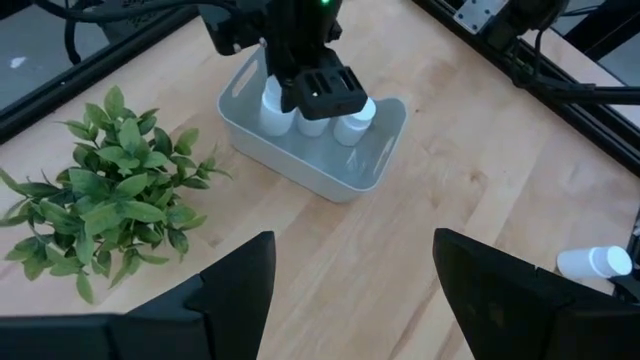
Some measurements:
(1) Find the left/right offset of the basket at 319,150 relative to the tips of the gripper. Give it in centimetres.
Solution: left 1.5
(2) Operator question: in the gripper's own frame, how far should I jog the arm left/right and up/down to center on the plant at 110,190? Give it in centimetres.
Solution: left 16.7; down 3.0
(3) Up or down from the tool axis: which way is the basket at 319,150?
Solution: down
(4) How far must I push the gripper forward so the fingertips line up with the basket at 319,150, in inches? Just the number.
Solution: 12.9
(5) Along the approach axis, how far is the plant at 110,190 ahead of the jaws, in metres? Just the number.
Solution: 0.123
